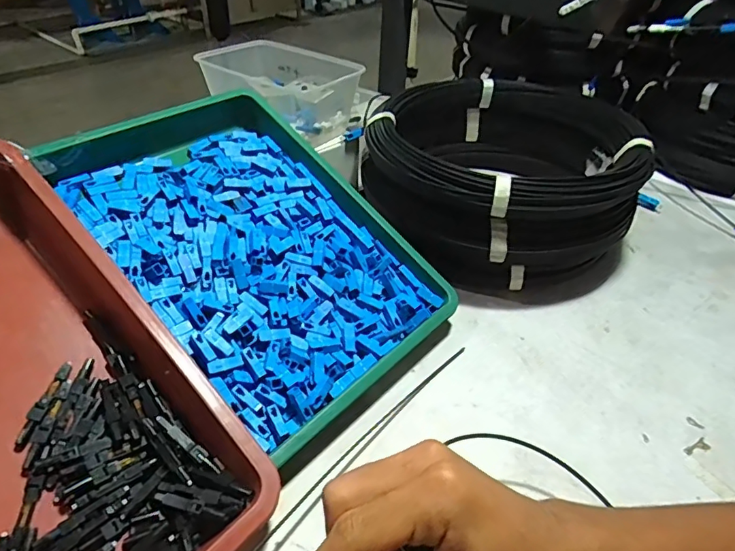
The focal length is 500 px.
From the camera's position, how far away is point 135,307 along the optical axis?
339 millimetres

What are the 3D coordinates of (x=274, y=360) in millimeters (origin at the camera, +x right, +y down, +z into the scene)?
(-71, 65, 378)

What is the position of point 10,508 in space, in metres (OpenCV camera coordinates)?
(-0.211, 0.138, 0.294)

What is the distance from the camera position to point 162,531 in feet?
0.994

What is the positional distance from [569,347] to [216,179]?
35.9cm

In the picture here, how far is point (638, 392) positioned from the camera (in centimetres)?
40.9

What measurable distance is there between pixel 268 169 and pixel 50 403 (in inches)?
10.86

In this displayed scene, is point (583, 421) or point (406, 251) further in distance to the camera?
point (406, 251)

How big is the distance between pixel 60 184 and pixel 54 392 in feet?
0.593

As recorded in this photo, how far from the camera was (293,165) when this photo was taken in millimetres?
503

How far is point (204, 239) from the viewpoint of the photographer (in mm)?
428

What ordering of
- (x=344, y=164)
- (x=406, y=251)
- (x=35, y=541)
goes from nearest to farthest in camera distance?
(x=35, y=541), (x=406, y=251), (x=344, y=164)

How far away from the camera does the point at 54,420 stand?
1.054 ft

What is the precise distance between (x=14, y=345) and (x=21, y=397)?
0.132ft

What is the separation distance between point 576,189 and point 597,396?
175mm

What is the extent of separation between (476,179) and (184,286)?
261 mm

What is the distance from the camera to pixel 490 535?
0.201 meters

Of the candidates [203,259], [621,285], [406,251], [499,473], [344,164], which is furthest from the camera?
[344,164]

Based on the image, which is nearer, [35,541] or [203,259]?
[35,541]

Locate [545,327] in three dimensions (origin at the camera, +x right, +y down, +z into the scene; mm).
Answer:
(166, 48, 463)

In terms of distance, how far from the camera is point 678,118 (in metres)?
0.658

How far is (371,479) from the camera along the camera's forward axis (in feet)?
0.734
